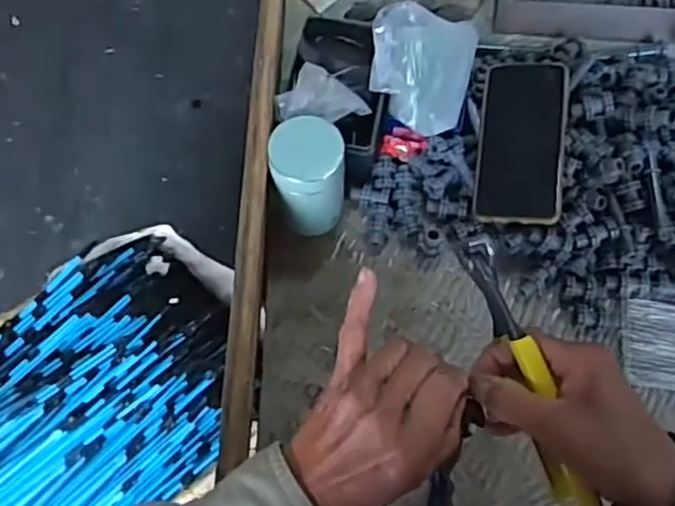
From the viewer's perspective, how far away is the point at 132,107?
1.533m

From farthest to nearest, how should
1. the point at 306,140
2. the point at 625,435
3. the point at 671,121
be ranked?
the point at 671,121 > the point at 306,140 > the point at 625,435

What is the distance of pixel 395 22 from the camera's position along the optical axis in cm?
62.8

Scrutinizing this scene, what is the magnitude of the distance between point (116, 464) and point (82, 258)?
0.212 metres

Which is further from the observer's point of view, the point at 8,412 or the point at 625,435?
the point at 8,412

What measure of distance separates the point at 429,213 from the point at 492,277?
0.271 metres

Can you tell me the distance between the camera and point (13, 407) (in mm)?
625

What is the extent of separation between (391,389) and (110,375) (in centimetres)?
37.8

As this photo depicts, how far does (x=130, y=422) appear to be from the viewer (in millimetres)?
635

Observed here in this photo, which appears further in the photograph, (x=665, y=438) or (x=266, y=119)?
(x=266, y=119)

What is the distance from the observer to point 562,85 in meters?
0.637

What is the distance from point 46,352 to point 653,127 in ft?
2.024

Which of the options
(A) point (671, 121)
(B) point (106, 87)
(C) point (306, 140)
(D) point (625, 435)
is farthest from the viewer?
(B) point (106, 87)

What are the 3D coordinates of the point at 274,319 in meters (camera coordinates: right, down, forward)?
(-0.057, 0.060, 0.621)

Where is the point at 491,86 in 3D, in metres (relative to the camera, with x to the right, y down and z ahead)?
(0.147, -0.159, 0.654)

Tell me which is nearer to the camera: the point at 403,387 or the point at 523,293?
the point at 403,387

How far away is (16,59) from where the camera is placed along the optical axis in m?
1.555

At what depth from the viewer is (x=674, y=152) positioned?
0.636 meters

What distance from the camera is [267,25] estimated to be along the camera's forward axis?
629 millimetres

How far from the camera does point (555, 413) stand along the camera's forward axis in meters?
0.351

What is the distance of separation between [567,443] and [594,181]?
342 millimetres

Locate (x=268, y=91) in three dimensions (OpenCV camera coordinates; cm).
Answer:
(-6.0, -14.2, 60.1)

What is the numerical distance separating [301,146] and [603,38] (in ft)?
1.218
